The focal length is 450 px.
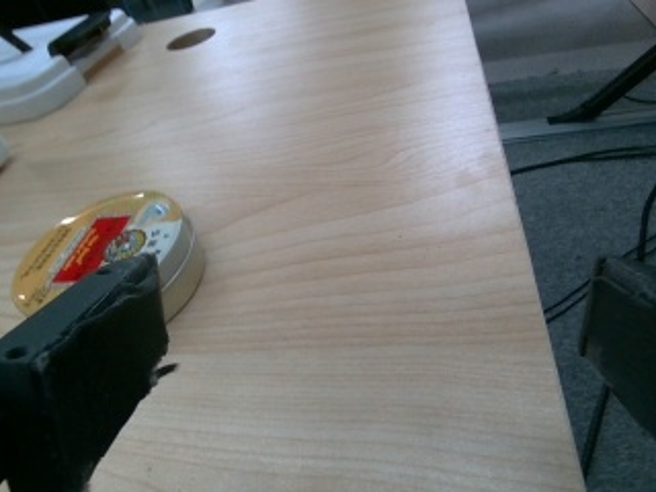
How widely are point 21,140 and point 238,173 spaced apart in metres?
0.217

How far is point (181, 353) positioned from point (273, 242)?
0.058 metres

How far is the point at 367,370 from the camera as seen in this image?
13.7cm

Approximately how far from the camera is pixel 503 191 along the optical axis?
0.586ft

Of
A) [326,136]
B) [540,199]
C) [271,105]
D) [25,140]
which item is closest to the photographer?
[326,136]

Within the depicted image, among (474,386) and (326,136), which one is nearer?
(474,386)

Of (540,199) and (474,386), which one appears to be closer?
(474,386)

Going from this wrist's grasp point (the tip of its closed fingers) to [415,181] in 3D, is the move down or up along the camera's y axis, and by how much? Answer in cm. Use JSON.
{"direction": "up", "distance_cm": 3.5}

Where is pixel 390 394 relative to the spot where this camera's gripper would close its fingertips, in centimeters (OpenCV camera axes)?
(0.8, 3.7, 1.7)

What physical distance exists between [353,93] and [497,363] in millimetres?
193

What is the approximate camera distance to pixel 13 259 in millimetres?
228

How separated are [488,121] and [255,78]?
0.179 metres

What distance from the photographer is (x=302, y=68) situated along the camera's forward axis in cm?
31.5

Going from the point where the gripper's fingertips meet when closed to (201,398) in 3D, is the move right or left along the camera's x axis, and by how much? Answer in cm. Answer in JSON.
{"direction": "left", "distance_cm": 5.1}

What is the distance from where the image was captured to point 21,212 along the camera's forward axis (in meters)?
0.260

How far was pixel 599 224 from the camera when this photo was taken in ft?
3.177

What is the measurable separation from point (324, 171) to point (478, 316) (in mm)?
109

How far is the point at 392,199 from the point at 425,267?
0.139 feet

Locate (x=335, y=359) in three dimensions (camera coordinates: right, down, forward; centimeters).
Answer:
(0.2, 3.6, 14.2)

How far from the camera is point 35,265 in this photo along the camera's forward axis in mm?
177

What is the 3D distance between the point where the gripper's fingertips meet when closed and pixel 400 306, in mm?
43

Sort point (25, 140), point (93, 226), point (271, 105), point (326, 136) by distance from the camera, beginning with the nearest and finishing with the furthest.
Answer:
1. point (93, 226)
2. point (326, 136)
3. point (271, 105)
4. point (25, 140)

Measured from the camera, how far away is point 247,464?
0.411ft

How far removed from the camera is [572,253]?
933 millimetres

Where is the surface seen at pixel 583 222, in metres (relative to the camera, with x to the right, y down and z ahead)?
(0.571, -0.053, 0.982)

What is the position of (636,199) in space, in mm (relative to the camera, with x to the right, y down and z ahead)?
(702, -105, 994)

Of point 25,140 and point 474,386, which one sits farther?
point 25,140
